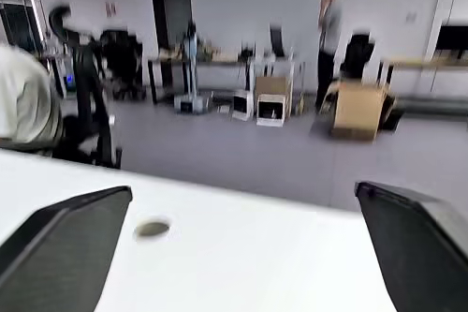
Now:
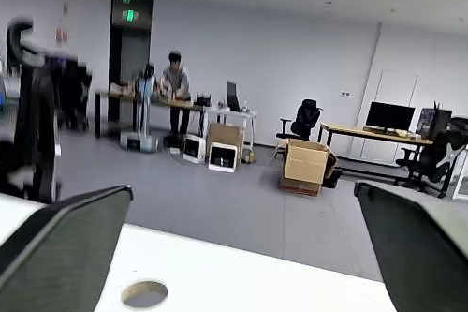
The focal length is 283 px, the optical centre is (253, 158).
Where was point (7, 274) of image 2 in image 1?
on the gripper
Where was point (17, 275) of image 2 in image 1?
on the gripper
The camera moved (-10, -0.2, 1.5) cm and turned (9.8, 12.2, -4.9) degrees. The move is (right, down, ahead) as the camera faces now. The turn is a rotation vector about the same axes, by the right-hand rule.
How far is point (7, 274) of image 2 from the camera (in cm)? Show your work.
Match in image 1: it moves with the camera, so can't triangulate
Depth by eye ≈ 4.8 cm
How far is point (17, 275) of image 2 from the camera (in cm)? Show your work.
Match in image 1: it moves with the camera, so can't triangulate
Depth by eye ≈ 5.0 cm
